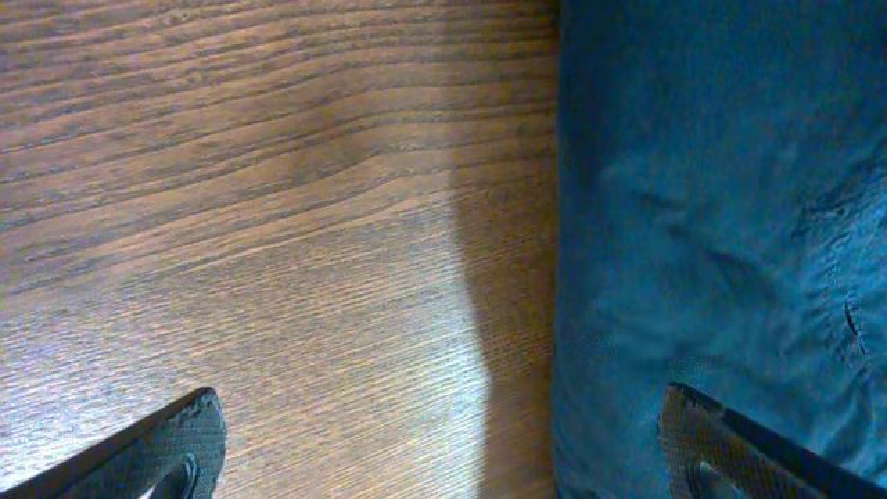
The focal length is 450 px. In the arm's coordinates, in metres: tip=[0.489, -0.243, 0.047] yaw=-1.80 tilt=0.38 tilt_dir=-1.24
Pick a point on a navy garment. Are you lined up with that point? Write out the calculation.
Navy garment: pixel (722, 122)
Spot straight below the gripper: (388, 316)
Offset right in the picture ≈ 0.111 m
Offset up in the picture ≈ 0.061 m
Picture right, in the arm's axes = (cos(yaw), sin(yaw)) = (cos(-1.80), sin(-1.80)) = (-0.227, -0.974)
Picture up, in the arm's axes = (-sin(yaw), cos(yaw)) = (0.974, -0.227)
Move = offset right × picture right + offset up × picture up = 0.111 × (-0.227, -0.974) + 0.061 × (0.974, -0.227) = (0.034, -0.122) m
New position = tip + move = (0.489, -0.243) + (0.034, -0.122) = (0.523, -0.365) m
Length of the move = √(0.034² + (-0.122)²) = 0.127 m
Lined up (within 0.02 m)? 0.127 ≥ 0.02, so no
